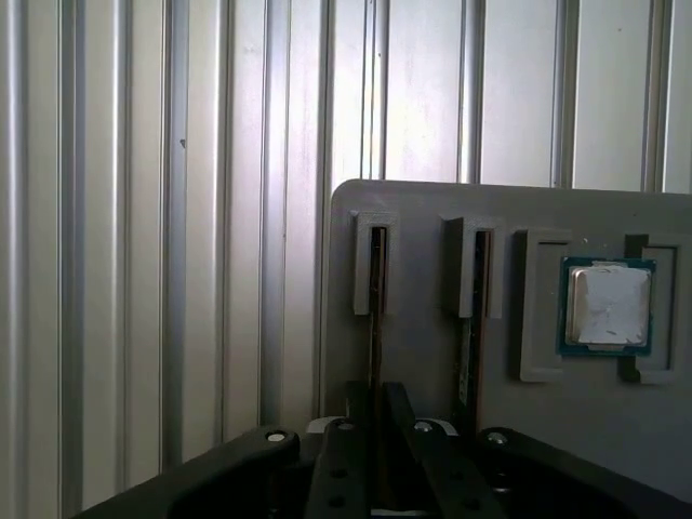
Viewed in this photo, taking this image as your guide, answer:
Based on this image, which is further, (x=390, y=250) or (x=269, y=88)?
(x=269, y=88)

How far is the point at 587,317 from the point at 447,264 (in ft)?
0.18

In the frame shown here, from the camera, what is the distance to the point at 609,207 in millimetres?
169

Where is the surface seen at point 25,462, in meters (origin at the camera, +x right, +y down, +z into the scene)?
(-0.130, 0.080, 0.171)

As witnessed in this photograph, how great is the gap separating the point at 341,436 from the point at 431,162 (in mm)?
112

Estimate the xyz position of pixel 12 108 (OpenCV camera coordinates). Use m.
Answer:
(-0.132, -0.061, 0.166)

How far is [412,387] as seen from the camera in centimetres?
16.8

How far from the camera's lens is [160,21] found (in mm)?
168

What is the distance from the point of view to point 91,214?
0.554ft

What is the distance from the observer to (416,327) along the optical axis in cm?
16.7

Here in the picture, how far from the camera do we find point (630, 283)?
0.16 m

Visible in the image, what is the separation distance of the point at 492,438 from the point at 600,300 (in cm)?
8.3

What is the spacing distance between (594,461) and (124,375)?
0.19m

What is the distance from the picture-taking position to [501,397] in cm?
17.0

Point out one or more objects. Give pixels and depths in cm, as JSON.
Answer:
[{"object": "ram", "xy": [377, 282], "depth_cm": 15.1}]

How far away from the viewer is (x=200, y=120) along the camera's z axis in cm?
16.9

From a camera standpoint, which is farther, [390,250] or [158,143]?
[158,143]
